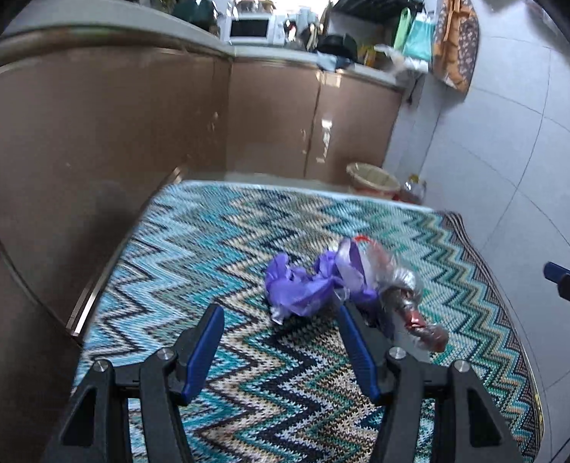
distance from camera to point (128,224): 14 inches
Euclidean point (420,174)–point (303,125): 27 inches
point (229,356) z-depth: 7 inches
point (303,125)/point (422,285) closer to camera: Point (422,285)
